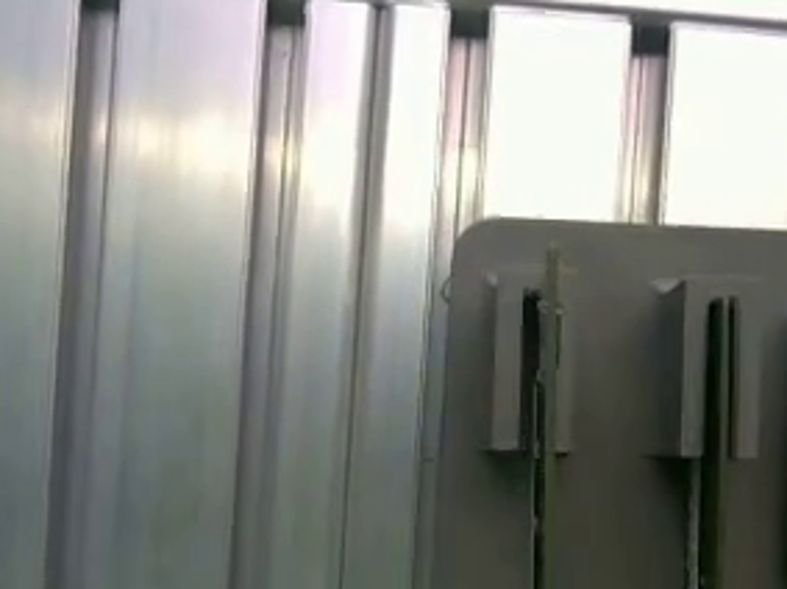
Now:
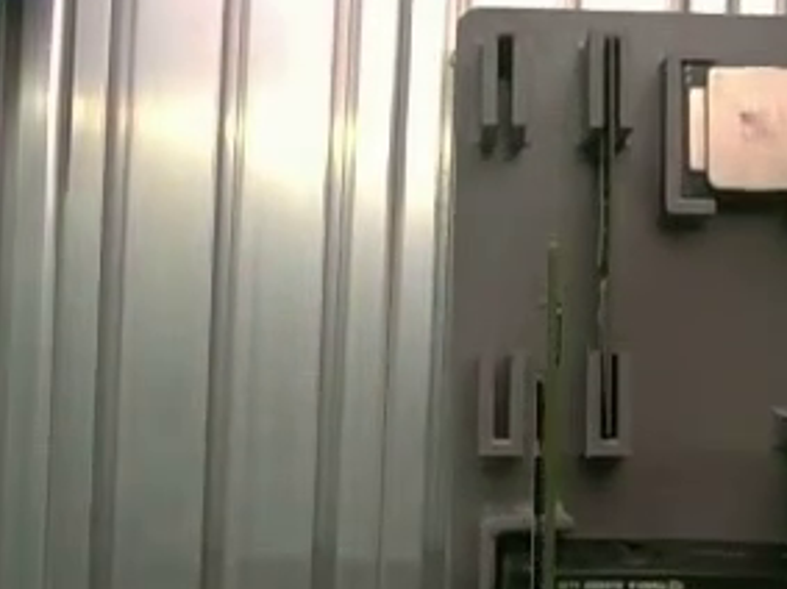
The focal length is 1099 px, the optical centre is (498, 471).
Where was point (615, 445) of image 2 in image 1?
out of view
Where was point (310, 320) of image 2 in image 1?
out of view
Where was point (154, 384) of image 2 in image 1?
out of view
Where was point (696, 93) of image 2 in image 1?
out of view
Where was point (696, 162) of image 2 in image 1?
out of view
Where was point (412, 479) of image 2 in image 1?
out of view
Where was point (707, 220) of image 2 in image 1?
out of view
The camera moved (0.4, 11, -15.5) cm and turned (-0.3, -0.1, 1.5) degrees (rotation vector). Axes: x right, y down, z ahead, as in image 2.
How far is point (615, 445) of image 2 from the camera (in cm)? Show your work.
In image 1: out of view, so can't triangulate
Depth ~ 36.8 cm
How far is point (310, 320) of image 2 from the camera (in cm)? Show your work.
In image 1: out of view, so can't triangulate
Depth ~ 39.3 cm
